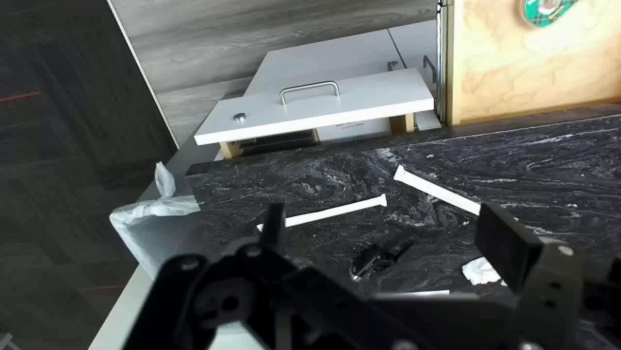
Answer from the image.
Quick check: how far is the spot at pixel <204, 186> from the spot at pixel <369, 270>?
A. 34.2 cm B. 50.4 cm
A
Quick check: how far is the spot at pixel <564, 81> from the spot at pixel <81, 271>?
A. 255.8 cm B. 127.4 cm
A
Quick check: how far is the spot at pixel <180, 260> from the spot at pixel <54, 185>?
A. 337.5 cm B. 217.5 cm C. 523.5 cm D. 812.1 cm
B
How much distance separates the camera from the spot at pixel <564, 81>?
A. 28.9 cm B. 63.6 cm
B
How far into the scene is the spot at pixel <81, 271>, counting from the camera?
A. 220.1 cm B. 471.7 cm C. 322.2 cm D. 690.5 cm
A
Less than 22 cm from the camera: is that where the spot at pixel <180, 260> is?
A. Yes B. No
A
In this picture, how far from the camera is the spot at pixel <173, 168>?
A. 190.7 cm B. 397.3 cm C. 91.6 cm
C
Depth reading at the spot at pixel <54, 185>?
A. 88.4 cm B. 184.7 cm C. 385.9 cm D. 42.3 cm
B
